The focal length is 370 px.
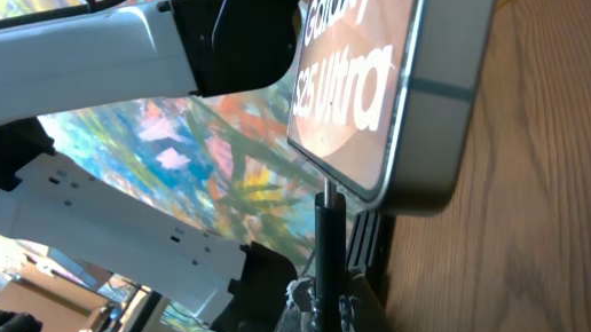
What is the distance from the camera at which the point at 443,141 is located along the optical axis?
0.037 meters

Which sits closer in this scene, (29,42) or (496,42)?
(29,42)

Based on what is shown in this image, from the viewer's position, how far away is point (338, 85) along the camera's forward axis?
0.196 feet

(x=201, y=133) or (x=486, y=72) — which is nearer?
(x=486, y=72)

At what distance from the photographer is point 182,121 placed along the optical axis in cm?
115.2

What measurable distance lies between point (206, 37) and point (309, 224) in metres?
1.167

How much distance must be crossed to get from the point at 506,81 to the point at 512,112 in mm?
69

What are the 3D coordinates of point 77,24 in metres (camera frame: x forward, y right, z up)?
(0.227, -0.129, 0.084)

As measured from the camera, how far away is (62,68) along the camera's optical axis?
0.237 m

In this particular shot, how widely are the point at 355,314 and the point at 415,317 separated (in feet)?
1.118

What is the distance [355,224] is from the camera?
53.7 cm

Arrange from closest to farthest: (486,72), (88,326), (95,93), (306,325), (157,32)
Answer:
(306,325) → (157,32) → (95,93) → (486,72) → (88,326)

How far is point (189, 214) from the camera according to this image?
1.567m

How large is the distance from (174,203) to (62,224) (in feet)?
4.202

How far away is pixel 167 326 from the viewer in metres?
1.345

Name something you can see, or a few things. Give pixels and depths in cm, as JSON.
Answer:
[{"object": "phone", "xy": [375, 64], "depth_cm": 4.5}, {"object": "charger", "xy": [329, 242], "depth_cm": 8.7}]

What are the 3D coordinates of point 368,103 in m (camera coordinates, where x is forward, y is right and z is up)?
(0.045, 0.009, 0.008)

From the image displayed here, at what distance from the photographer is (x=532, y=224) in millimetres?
315
